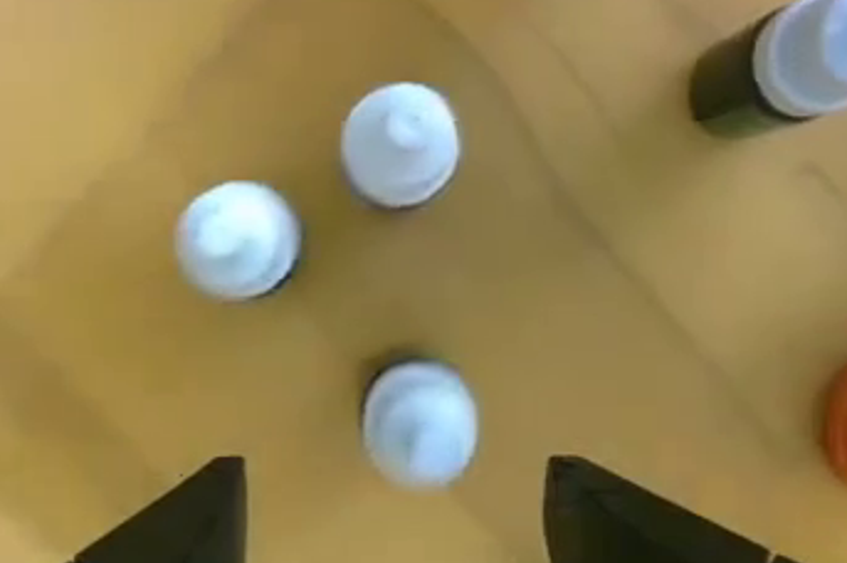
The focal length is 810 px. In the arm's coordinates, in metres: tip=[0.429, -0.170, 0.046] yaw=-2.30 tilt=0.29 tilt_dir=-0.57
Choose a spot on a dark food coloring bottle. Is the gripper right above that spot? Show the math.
Dark food coloring bottle: at (788, 72)
Where the gripper would land: (409, 483)
Error right in the image ≈ 0.057 m
Error up in the image ≈ 0.062 m
Image right, in the arm's axes = (cos(yaw), sin(yaw)) = (cos(-2.30), sin(-2.30)) = (-0.666, -0.746)
Image up, in the arm's axes = (-sin(yaw), cos(yaw)) = (0.746, -0.666)
Move = error right × image right + error up × image up = 0.057 × (-0.666, -0.746) + 0.062 × (0.746, -0.666) = (0.008, -0.084) m
Target = tip + move = (0.429, -0.170) + (0.008, -0.084) = (0.437, -0.254) m
Distance to move = √(0.008² + (-0.084)²) = 0.084 m
Lined up (within 0.02 m)? 0.084 ≥ 0.02, so no
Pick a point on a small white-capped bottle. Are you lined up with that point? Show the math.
Small white-capped bottle: at (238, 230)
Where the gripper would land: (409, 483)
Error right in the image ≈ -0.025 m
Error up in the image ≈ 0.037 m
Image right, in the arm's axes = (cos(yaw), sin(yaw)) = (cos(-2.30), sin(-2.30)) = (-0.666, -0.746)
Image up, in the arm's axes = (-sin(yaw), cos(yaw)) = (0.746, -0.666)
Move = error right × image right + error up × image up = -0.025 × (-0.666, -0.746) + 0.037 × (0.746, -0.666) = (0.044, -0.006) m
Target = tip + move = (0.429, -0.170) + (0.044, -0.006) = (0.473, -0.176) m
Distance to move = √(0.044² + (-0.006)²) = 0.044 m
Lined up (within 0.02 m)? 0.044 ≥ 0.02, so no
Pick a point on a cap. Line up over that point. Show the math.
Cap: at (421, 408)
Where the gripper would land: (409, 483)
Error right in the image ≈ 0.002 m
Error up in the image ≈ 0.011 m
Image right, in the arm's axes = (cos(yaw), sin(yaw)) = (cos(-2.30), sin(-2.30)) = (-0.666, -0.746)
Image up, in the arm's axes = (-sin(yaw), cos(yaw)) = (0.746, -0.666)
Move = error right × image right + error up × image up = 0.002 × (-0.666, -0.746) + 0.011 × (0.746, -0.666) = (0.007, -0.009) m
Target = tip + move = (0.429, -0.170) + (0.007, -0.009) = (0.436, -0.179) m
Distance to move = √(0.007² + (-0.009)²) = 0.011 m
Already lined up (within 0.02 m)? 0.011 < 0.02, so yes
